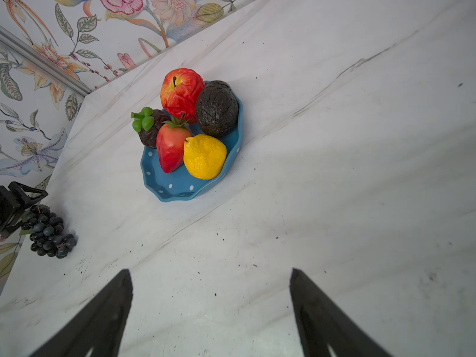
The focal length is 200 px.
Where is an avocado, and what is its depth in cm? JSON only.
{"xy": [217, 106], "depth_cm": 24.6}
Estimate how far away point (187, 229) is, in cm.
28.2
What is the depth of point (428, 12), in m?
0.211
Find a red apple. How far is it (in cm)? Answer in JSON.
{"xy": [184, 84], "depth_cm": 28.7}
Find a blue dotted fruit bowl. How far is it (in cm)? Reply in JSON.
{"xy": [176, 186], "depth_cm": 31.1}
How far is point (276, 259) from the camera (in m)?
0.207
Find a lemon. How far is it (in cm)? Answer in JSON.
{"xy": [203, 149], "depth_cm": 24.5}
